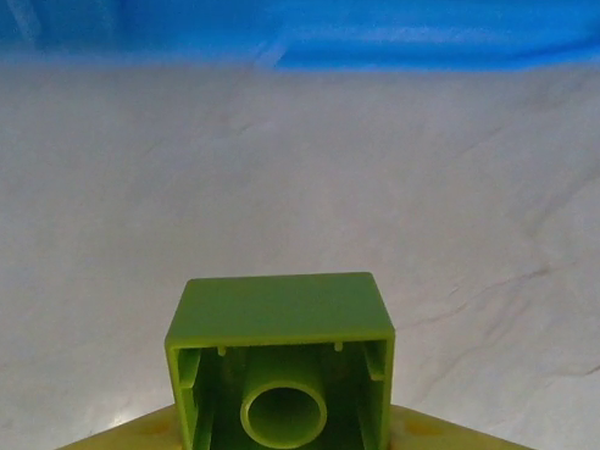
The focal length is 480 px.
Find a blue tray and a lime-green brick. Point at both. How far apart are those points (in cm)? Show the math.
Blue tray: at (267, 10), depth ≈ 8.6 cm
Lime-green brick: at (281, 360), depth ≈ 7.8 cm
Difference across the image ≈ 6.1 cm
Depth difference = 8.6 − 7.8 = 0.8 cm
Total distance = √(difference across the image² + depth difference²) = √(6.1² + 0.8²) = 6.2 cm
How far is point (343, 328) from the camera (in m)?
0.069
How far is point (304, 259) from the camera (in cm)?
15.8
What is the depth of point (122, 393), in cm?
15.7
